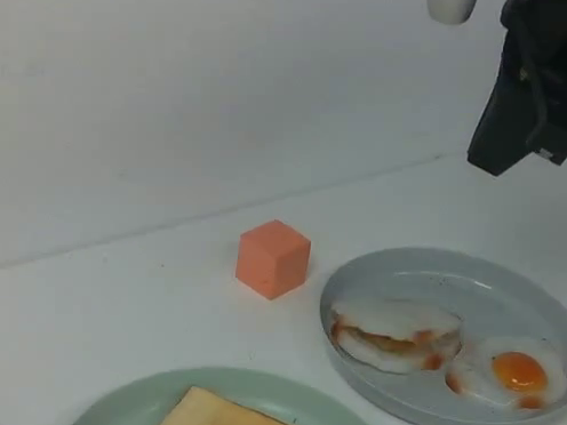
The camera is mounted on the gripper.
From this photo, how wide is the white egg near (508, 368)? A rough figure will do. Use a full sentence. -> A grasp on the white egg near (508, 368) requires a jaw opening of about 8 centimetres.
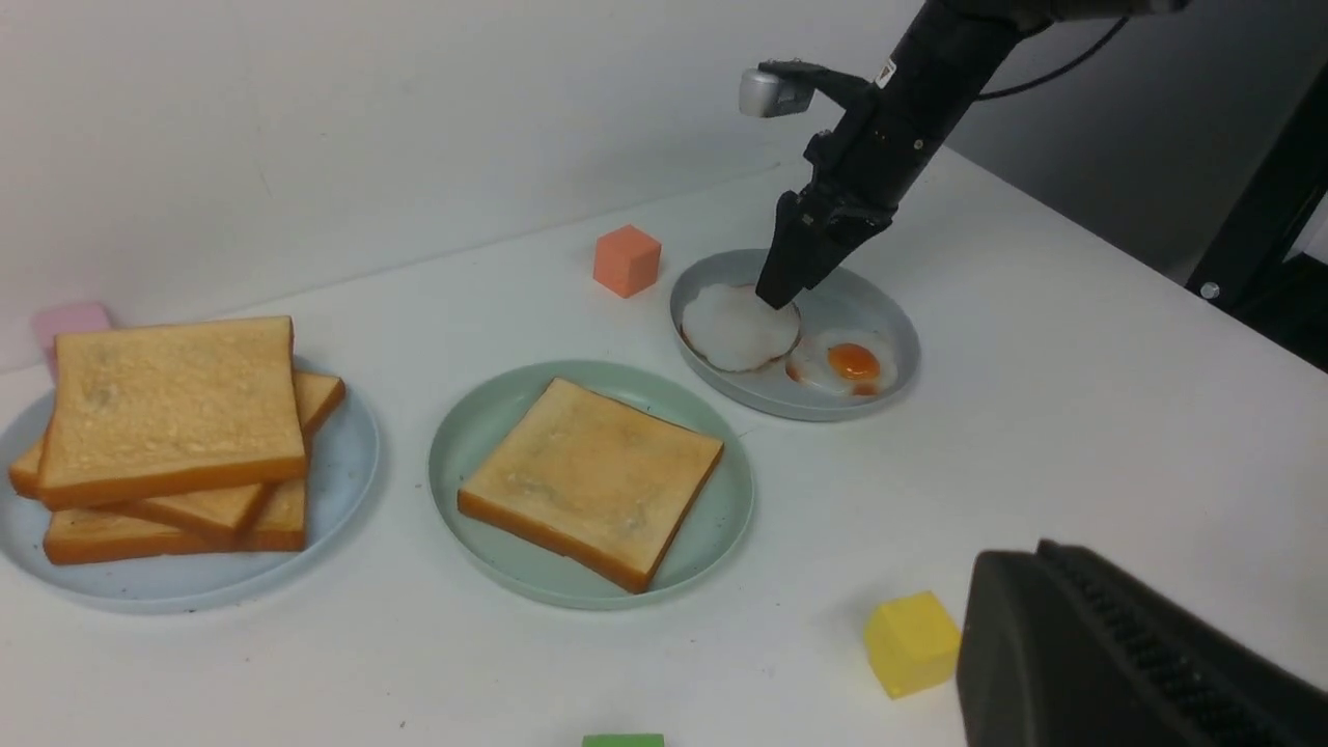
From this photo, how wide is the toast near (587, 483)? A rough figure will do. Use a full sentence. -> A grasp on the toast near (587, 483) requires a jaw opening of about 12 centimetres.
